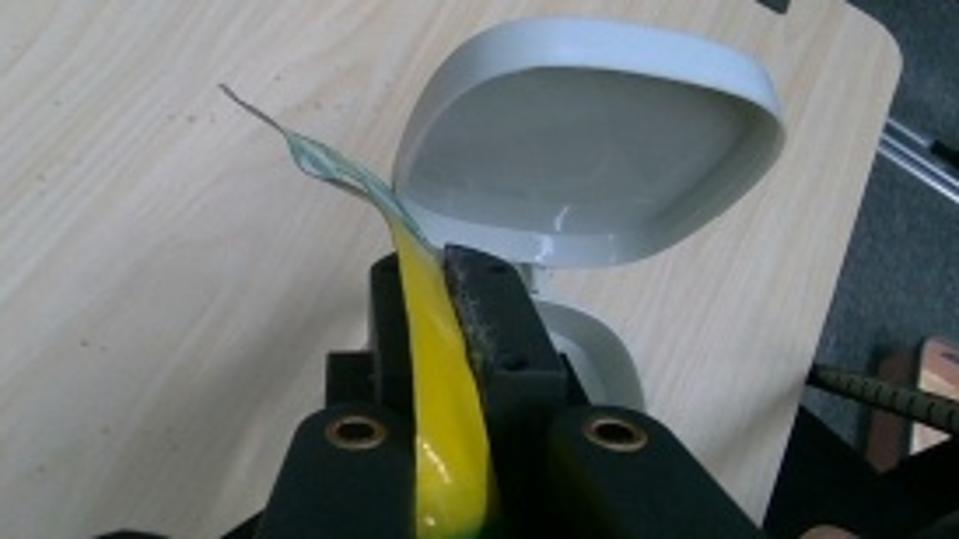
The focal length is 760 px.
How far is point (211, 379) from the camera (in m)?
0.28
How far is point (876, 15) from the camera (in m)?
1.31
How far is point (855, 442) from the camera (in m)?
1.01
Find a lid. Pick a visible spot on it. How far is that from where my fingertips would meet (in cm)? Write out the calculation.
Where the fingertips would meet: pixel (435, 312), depth ≈ 11.4 cm
Lid: pixel (596, 131), depth ≈ 15.9 cm
Forward = object depth − fingertip depth = 15.9 − 11.4 = 4.5 cm
Right of the fingertips ≈ 3.8 cm
Down from the fingertips ≈ -3.5 cm
Total distance = √(forward² + right² + down²) = √(4.5² + 3.8² + (-3.5)²) = 6.9 cm
